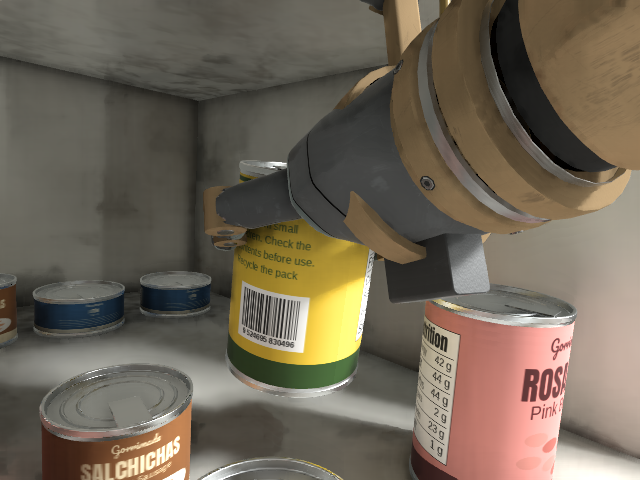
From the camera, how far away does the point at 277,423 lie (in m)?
0.285

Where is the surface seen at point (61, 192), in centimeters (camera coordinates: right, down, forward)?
(-32.1, -5.9, 51.1)

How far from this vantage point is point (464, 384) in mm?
204

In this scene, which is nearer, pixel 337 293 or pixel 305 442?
pixel 337 293

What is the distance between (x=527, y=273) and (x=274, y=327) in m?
0.216

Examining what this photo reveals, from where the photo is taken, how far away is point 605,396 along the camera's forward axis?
0.283 metres

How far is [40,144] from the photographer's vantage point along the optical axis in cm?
48.9

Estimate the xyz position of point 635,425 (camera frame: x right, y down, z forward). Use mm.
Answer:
(209, 123, 272)

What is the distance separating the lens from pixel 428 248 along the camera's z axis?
12.1 cm

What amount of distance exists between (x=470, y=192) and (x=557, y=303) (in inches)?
6.95

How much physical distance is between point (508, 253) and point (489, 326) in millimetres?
147

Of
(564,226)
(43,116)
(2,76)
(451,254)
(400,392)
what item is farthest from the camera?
(43,116)

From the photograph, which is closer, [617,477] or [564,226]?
[617,477]

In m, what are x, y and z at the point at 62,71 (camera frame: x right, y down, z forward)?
(-0.311, -0.203, 0.496)

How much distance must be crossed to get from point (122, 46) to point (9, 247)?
10.82 inches

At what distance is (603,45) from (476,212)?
0.136 feet

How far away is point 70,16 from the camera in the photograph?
326 millimetres

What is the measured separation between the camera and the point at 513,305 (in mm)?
218

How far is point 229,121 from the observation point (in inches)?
22.60

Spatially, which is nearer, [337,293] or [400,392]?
[337,293]

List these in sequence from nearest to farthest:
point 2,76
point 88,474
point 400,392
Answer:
point 88,474 < point 400,392 < point 2,76

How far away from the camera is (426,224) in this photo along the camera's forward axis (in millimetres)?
112

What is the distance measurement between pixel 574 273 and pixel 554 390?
12.4cm
